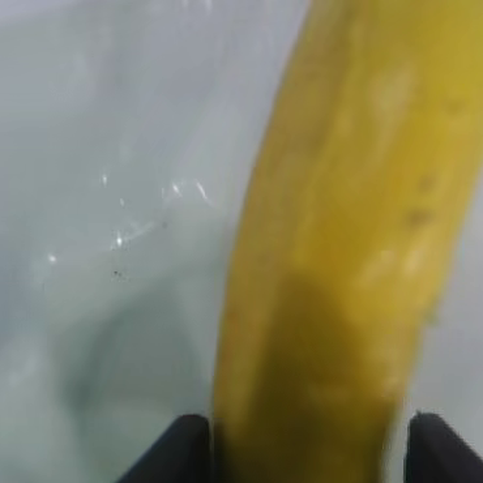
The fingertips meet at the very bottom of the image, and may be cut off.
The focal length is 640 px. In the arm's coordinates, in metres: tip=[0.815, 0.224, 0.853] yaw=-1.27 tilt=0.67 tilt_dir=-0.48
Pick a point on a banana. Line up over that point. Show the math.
Banana: pixel (371, 157)
Spot straight below the gripper: (310, 461)
Offset right in the image: about -0.010 m (measured in the arm's xy plane; from this camera angle, the point appears right of the landing spot)
Offset up in the image: about 0.048 m
Image right, in the arm's axes = (cos(yaw), sin(yaw)) = (cos(-1.27), sin(-1.27)) = (0.296, -0.955)
Image up, in the arm's axes = (-sin(yaw), cos(yaw)) = (0.955, 0.296)
Move = offset right * image right + offset up * image up = -0.010 * (0.296, -0.955) + 0.048 * (0.955, 0.296) = (0.043, 0.024) m
Target = tip + move = (0.815, 0.224) + (0.043, 0.024) = (0.858, 0.248) m
Distance to move = sqrt(0.043^2 + 0.024^2) = 0.049 m
Lined up before the move (within 0.02 m)? 0.049 >= 0.02, so no
